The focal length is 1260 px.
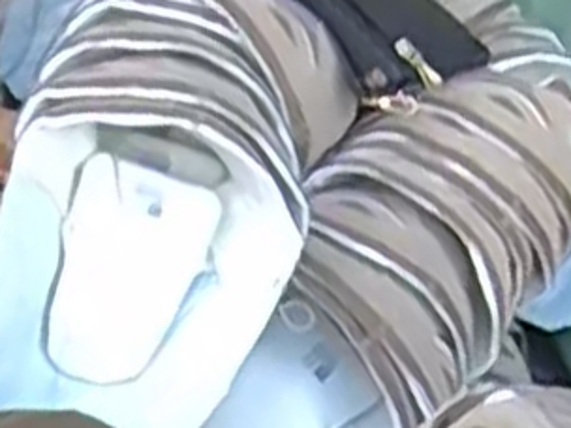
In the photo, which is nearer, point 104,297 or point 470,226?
point 104,297

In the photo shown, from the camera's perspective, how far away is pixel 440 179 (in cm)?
87.0

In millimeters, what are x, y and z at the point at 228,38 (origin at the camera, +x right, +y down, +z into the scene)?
(-38, -116, 832)

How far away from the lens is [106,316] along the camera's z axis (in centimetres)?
77.8

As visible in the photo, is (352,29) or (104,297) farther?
(352,29)

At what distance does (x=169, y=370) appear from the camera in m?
0.78

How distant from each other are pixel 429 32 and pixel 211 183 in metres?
0.19

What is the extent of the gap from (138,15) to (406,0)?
0.20 metres

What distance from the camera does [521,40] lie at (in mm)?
1011

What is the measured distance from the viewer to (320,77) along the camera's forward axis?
84.9cm

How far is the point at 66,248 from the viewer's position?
0.78m

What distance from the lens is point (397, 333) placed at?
0.83 metres

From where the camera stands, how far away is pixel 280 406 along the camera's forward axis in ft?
2.82

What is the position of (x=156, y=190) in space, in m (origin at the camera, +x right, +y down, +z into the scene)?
(-0.083, -0.015, 0.812)

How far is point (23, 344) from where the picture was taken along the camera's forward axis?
74.4 centimetres

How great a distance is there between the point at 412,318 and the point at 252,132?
166 mm

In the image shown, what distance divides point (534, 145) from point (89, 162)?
0.32 m

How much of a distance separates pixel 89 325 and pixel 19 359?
0.164 ft

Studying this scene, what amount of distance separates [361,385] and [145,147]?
21.9 centimetres

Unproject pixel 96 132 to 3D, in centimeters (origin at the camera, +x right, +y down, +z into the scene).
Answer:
(-12.0, -5.2, 79.8)
